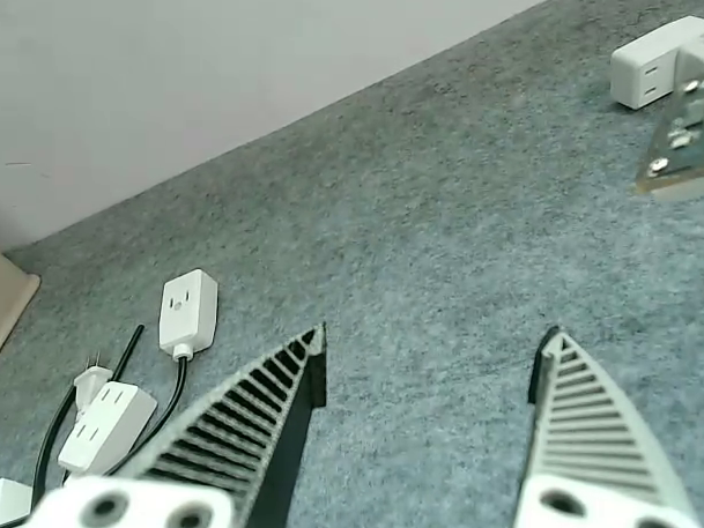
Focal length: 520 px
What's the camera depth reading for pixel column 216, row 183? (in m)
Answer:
around 0.425 metres
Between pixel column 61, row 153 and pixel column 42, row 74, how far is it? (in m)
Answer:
around 0.076 metres
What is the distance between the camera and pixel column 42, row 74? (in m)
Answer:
around 0.423 metres
